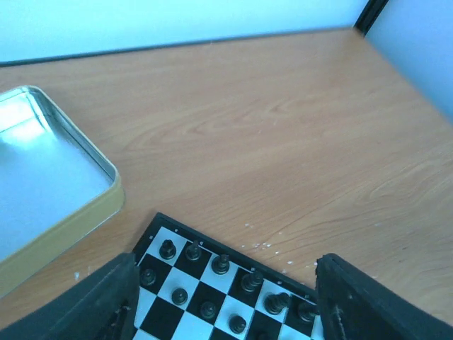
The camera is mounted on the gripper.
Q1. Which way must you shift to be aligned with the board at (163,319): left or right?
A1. Left

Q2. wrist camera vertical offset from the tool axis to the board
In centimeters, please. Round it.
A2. 17 centimetres down

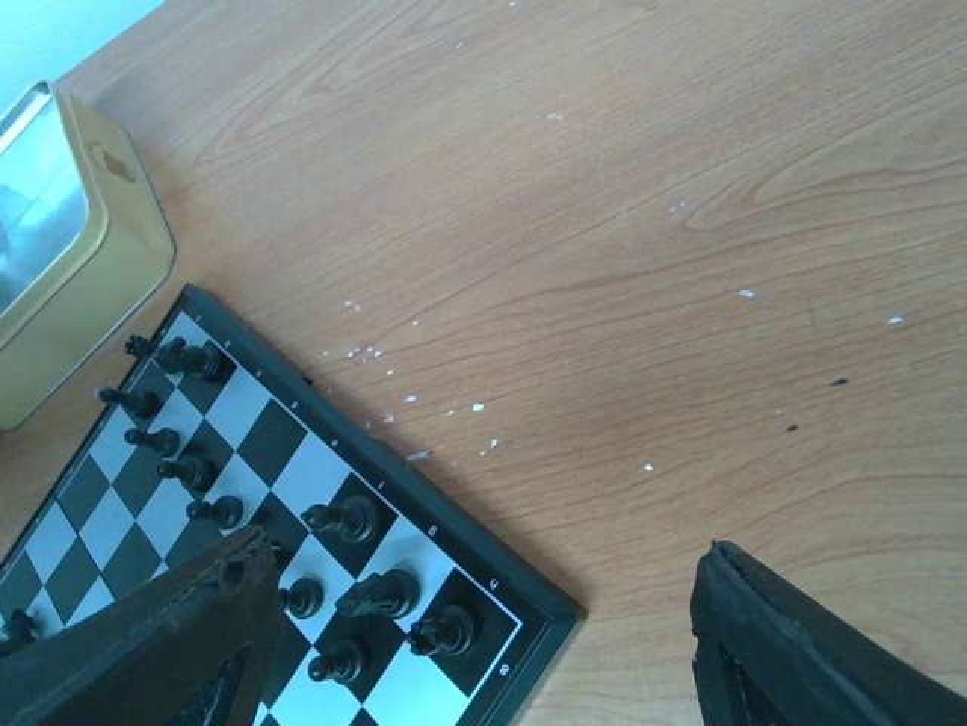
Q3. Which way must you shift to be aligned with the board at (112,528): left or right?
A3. Left

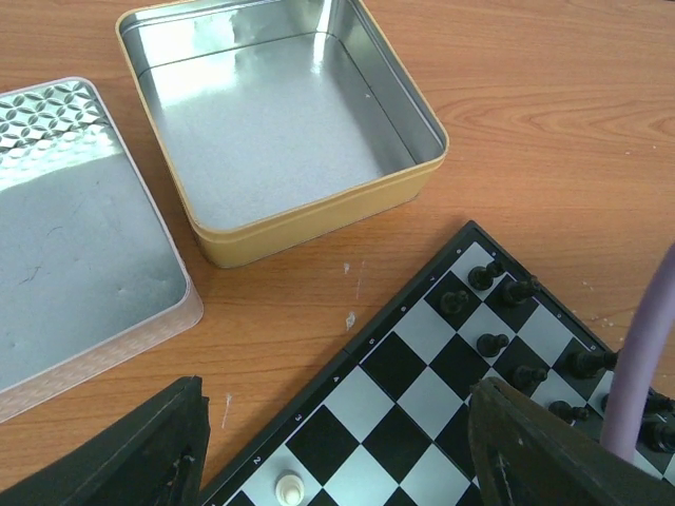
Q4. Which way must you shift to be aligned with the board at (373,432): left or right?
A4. Right

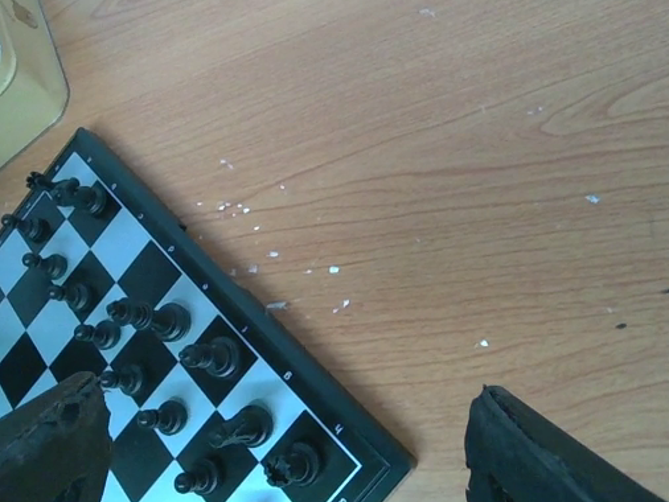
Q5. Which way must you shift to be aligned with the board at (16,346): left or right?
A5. Left

